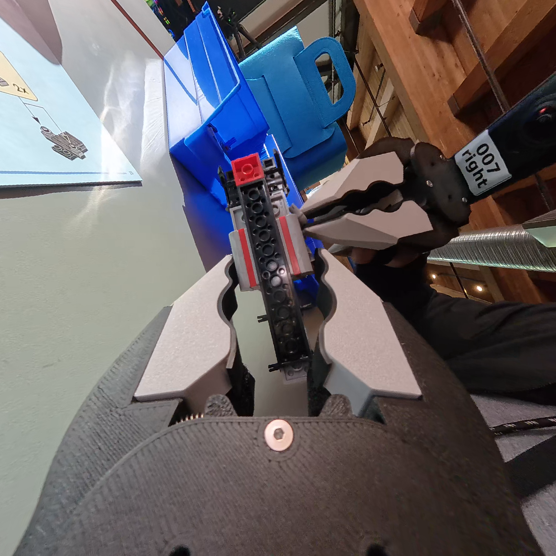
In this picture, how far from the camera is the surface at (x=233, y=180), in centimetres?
13.2 cm
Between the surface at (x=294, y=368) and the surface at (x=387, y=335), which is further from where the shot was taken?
the surface at (x=294, y=368)
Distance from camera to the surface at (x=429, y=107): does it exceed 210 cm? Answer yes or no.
yes
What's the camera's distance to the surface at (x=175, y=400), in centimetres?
6.1 cm
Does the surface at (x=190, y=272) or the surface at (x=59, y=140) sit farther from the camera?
the surface at (x=190, y=272)
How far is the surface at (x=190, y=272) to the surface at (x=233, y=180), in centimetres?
9.7 cm
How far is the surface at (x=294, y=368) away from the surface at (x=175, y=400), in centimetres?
6.0 cm
